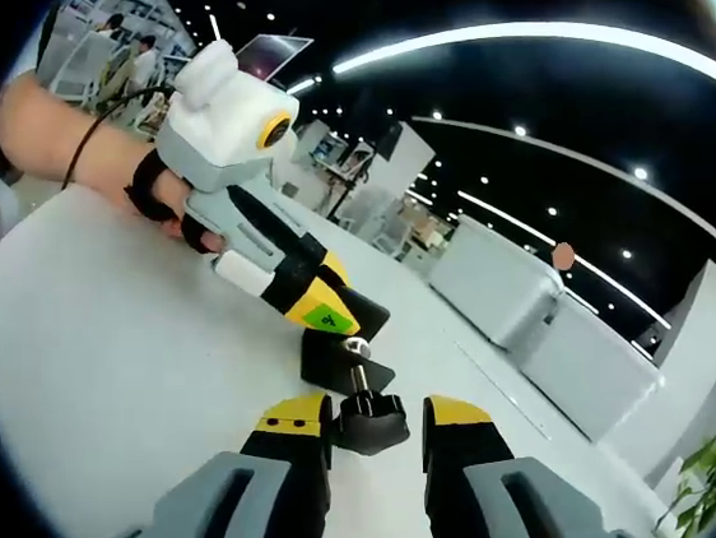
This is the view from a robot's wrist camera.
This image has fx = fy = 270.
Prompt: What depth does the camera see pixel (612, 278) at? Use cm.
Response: Approximately 321.3 centimetres.

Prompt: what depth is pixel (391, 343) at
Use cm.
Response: 29.1 centimetres from the camera.

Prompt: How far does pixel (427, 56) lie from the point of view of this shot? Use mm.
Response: Depth: 2682 millimetres.

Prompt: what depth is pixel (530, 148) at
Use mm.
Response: It's roughly 2900 millimetres from the lens.

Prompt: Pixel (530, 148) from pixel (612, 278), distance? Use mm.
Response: ~2890 millimetres

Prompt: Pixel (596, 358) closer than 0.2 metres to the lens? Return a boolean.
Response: false

